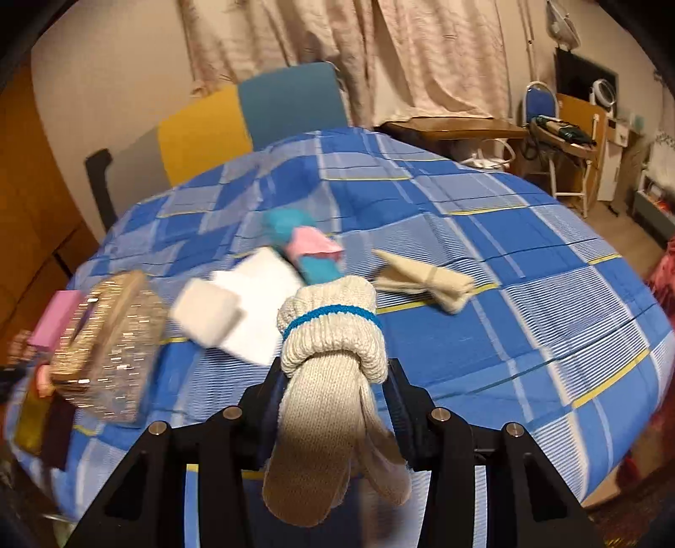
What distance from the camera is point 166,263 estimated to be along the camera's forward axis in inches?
17.32

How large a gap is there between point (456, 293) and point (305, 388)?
181 mm

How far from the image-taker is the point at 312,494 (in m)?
0.070

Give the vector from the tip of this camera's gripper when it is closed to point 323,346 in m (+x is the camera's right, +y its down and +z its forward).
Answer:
(-0.006, -0.017, -0.031)

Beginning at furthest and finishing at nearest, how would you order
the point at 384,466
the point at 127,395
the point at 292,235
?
the point at 292,235 > the point at 127,395 > the point at 384,466

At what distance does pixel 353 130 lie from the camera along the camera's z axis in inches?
30.09

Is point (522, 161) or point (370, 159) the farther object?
point (522, 161)

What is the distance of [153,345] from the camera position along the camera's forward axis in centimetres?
24.8

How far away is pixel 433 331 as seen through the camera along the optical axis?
0.227 meters

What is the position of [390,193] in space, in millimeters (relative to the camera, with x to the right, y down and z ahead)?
(95, -174, 416)

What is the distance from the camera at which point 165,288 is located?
372 mm

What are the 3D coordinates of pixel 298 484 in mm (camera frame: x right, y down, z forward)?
(-13, 66, 72)

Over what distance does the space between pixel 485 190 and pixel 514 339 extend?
1.064 ft

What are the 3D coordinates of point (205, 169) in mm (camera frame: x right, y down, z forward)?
(-507, -488, 837)

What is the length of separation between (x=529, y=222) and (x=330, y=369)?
397 millimetres

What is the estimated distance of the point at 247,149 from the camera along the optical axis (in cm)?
82.7

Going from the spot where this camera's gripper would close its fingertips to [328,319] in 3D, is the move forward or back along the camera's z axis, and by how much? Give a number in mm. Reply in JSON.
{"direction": "back", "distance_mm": 25}

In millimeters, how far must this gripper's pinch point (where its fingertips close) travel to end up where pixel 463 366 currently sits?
128

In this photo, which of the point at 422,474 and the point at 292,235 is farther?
the point at 292,235

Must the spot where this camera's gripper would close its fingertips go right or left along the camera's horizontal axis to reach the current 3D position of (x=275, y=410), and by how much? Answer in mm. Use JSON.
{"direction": "left", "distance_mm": 23}

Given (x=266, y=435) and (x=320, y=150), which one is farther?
(x=320, y=150)

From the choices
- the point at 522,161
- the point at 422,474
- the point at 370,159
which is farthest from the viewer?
the point at 522,161

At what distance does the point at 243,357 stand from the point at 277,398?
0.531 feet

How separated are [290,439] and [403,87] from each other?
1234 millimetres

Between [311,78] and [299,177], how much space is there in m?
0.609

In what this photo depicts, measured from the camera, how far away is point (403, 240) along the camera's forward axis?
32.8 centimetres

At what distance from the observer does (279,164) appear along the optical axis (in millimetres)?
561
